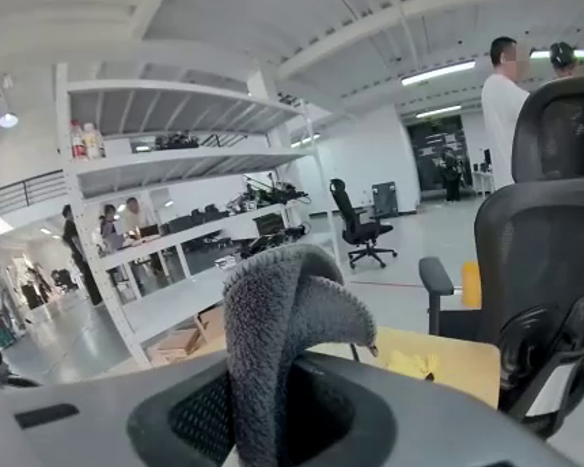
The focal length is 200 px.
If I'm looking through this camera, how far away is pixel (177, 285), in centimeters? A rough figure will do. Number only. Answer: 131
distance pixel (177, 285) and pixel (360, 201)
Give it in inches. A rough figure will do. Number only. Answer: 205
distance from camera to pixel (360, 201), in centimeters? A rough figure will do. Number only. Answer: 558
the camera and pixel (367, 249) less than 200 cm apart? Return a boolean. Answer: false
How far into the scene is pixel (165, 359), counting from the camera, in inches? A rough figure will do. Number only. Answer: 44
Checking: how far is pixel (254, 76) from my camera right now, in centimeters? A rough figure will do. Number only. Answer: 219
